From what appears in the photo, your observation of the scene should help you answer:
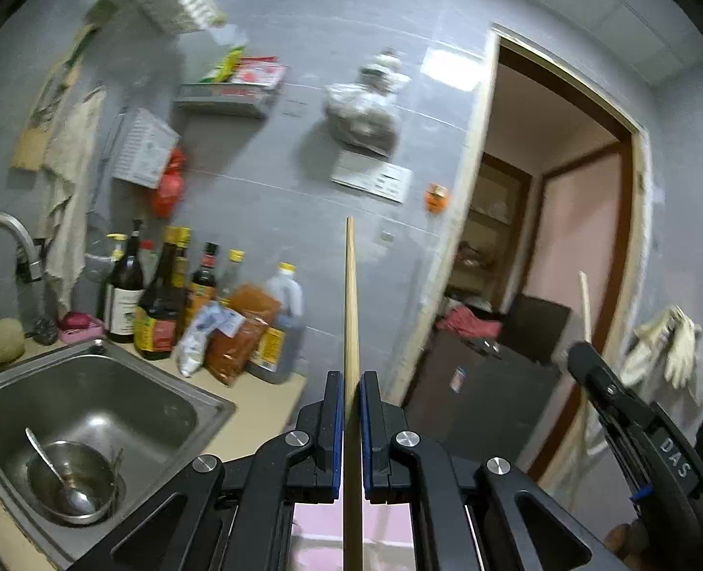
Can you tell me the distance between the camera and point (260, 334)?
1.905ft

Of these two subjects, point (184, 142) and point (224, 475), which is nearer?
point (224, 475)

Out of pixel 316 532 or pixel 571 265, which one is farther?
pixel 571 265

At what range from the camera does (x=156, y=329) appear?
48.6cm

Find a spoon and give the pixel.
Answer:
[77,500]

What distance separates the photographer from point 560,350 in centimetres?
109.6

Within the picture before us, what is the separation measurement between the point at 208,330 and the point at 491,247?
1.99 meters

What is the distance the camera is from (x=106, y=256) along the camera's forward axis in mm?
504

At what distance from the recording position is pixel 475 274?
77.87 inches

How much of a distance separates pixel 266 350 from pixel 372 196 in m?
0.42

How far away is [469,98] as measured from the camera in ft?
2.14

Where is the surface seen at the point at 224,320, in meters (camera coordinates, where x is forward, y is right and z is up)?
(0.564, -0.259, -0.069)

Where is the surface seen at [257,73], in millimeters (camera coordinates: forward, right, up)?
(582, -230, 539)

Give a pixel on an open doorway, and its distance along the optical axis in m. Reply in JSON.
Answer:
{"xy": [564, 248], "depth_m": 1.348}

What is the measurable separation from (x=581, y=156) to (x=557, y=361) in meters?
1.21

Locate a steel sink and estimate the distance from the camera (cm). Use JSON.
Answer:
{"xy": [162, 379], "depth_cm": 45.0}

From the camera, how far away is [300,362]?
0.70m

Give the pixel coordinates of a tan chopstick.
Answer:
(350, 316)

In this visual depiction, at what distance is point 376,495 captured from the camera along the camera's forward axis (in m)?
0.06

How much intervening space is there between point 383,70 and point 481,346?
1.33m

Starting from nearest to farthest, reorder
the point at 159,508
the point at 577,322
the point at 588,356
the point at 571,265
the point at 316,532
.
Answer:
the point at 159,508 → the point at 588,356 → the point at 316,532 → the point at 577,322 → the point at 571,265
